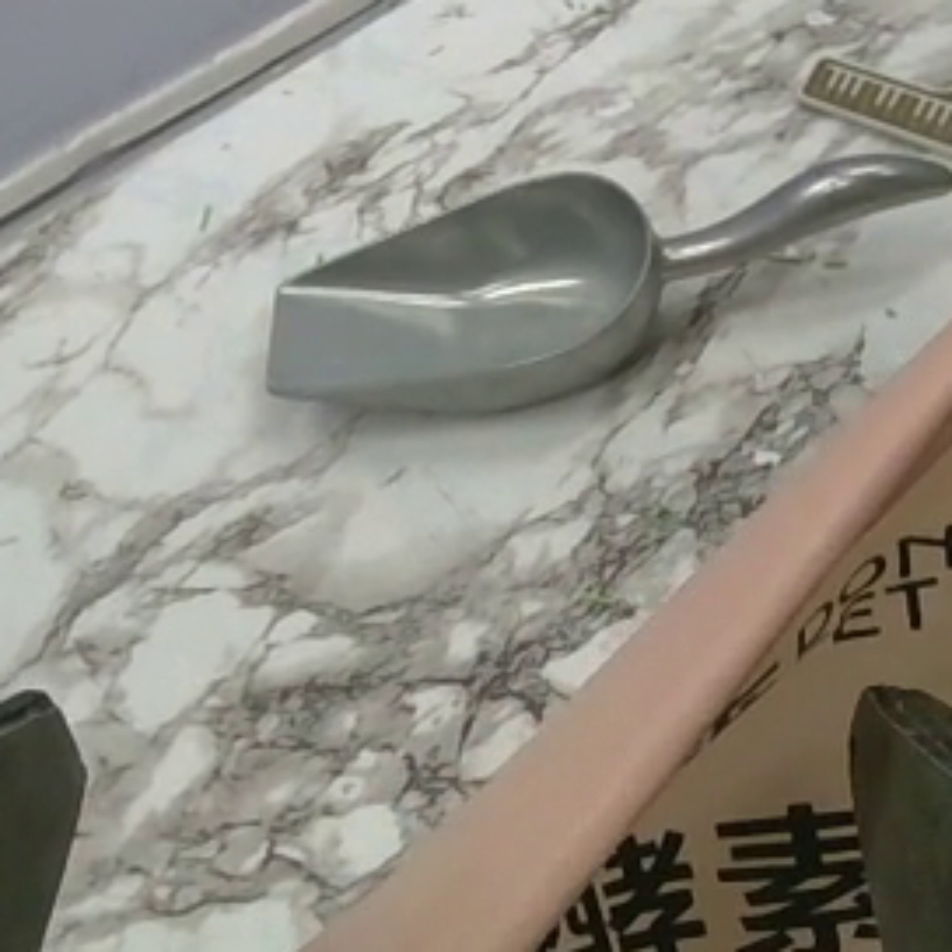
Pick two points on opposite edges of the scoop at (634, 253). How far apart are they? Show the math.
True span: about 21.9 cm
Edge pixels: (270, 390), (899, 154)
Span in pixels = sqrt((899 - 270)^2 + (390 - 154)^2) = 672 px
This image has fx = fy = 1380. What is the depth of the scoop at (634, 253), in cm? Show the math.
Depth = focal length * true span / span in pixels = 1380 * 21.9 / 672 = 45.0 cm
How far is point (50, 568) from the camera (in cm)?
49.5
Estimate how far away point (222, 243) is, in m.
0.560
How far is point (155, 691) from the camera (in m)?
0.455
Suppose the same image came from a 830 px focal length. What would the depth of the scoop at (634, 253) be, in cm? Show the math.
Depth = focal length * true span / span in pixels = 830 * 21.9 / 672 = 27.0 cm
